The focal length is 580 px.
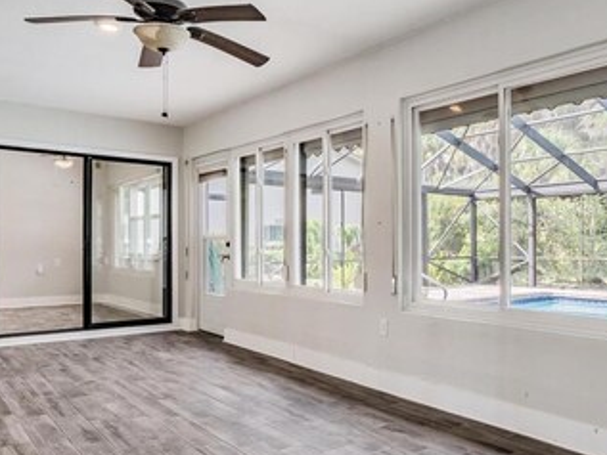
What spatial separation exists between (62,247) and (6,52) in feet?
11.3

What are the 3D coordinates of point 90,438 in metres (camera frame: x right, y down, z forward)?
(-1.20, 1.23, 3.48)

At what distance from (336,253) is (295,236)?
65 centimetres

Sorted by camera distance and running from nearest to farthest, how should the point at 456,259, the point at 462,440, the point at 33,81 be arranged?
the point at 462,440 → the point at 456,259 → the point at 33,81

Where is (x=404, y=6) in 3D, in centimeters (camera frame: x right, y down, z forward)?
(66, -139, 368)

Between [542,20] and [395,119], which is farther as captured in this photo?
[395,119]

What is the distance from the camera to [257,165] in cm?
622

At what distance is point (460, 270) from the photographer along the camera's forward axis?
3804mm

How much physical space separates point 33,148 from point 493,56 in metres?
5.24

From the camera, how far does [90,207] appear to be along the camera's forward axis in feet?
23.3

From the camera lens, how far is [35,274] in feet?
26.1

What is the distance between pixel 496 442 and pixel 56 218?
21.0ft

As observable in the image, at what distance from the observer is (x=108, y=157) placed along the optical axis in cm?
724

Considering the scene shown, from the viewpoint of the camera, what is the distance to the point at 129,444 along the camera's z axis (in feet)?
11.0

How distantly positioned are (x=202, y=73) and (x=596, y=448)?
168 inches

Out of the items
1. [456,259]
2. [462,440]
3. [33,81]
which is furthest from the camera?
[33,81]

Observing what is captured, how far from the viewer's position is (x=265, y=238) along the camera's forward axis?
20.1ft

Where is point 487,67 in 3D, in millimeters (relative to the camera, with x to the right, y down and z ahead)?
(1158, -995, 3532)

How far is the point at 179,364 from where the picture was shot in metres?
5.45

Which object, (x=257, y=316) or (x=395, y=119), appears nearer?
(x=395, y=119)

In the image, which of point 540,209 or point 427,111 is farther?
point 427,111

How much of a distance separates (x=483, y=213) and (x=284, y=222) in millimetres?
2447

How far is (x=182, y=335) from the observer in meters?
7.14
